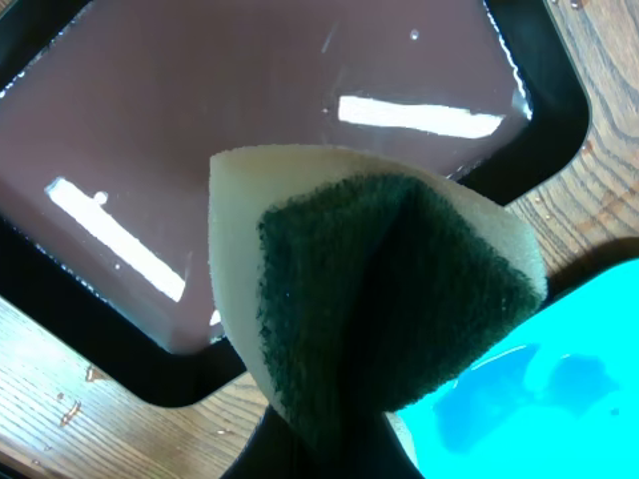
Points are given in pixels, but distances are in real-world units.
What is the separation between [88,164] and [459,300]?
215 mm

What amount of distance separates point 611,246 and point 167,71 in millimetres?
271

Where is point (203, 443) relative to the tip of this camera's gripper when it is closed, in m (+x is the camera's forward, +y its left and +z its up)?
(0.226, 0.087, -0.119)

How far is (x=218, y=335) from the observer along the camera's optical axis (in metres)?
0.270

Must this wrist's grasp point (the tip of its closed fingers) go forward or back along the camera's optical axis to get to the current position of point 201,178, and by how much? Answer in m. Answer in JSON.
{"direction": "forward", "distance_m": 0.131}

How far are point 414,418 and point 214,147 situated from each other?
238 millimetres

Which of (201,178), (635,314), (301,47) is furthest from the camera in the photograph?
(635,314)

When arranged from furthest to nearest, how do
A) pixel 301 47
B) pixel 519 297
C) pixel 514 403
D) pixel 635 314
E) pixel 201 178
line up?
pixel 514 403 > pixel 635 314 > pixel 201 178 > pixel 301 47 > pixel 519 297

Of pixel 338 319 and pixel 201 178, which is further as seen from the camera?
pixel 201 178

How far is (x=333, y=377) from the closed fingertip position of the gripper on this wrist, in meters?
0.035

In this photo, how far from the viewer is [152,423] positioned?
30.9 cm

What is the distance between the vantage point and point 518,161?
0.702 feet

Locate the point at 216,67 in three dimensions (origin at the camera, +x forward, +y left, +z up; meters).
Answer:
(0.203, 0.048, 0.081)

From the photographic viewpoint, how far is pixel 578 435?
337mm

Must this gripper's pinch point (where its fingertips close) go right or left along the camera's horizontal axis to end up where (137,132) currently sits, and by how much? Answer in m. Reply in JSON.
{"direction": "left", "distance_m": 0.090}

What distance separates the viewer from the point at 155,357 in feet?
0.863

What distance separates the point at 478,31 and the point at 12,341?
320 millimetres

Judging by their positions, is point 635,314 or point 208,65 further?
point 635,314

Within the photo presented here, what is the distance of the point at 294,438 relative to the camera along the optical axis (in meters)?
0.064

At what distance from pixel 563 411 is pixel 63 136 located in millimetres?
377

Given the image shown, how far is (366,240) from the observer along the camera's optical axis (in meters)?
0.062

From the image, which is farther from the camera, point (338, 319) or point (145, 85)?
point (145, 85)

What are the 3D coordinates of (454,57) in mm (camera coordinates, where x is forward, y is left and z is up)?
(205, -64, 87)

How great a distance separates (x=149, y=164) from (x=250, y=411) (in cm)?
18.8

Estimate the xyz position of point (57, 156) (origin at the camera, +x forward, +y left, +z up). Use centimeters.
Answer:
(21.6, 13.1, 4.2)

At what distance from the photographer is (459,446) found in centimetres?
33.6

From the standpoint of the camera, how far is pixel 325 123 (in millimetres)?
217
